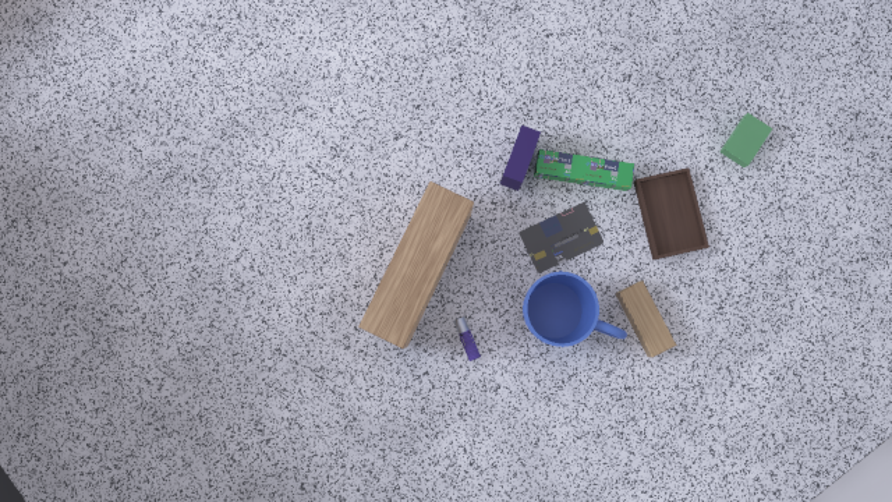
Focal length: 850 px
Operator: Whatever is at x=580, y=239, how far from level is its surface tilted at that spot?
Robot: 0 deg
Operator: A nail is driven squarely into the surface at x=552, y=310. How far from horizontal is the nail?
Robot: 90 deg
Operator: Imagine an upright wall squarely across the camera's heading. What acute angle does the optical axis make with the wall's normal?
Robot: 84 deg
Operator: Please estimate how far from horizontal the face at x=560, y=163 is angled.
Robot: 0 deg
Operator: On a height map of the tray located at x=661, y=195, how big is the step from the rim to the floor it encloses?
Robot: 0.01 m
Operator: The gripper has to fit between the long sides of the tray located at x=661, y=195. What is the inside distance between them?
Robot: 0.06 m
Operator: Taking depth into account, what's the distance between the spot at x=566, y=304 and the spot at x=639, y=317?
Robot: 0.08 m
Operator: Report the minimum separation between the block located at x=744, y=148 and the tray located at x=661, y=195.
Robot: 0.05 m
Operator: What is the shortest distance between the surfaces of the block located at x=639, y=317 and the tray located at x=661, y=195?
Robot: 0.03 m
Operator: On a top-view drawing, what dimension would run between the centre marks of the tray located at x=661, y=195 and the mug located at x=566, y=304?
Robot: 0.18 m
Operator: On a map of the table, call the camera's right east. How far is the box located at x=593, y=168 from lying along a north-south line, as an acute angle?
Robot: 83 deg
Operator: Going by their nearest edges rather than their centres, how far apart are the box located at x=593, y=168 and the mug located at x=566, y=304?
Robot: 0.11 m
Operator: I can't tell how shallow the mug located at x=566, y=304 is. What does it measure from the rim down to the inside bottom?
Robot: 0.06 m
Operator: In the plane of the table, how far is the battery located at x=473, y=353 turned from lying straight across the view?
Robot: 68 deg
